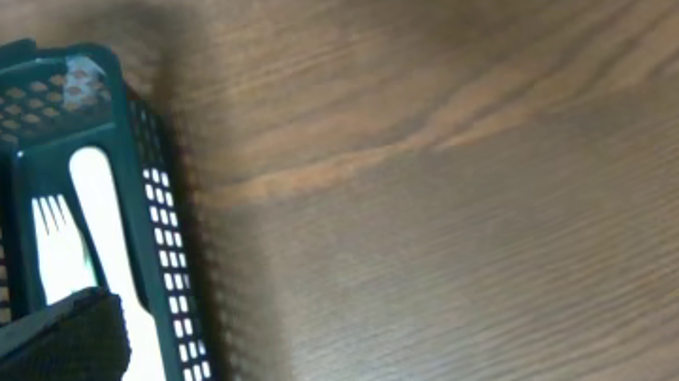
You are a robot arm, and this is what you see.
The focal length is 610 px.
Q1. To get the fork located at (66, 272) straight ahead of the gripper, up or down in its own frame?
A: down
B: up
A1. A

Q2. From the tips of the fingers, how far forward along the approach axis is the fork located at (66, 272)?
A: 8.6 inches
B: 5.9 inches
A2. A

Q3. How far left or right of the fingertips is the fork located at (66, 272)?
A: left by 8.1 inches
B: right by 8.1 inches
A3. A

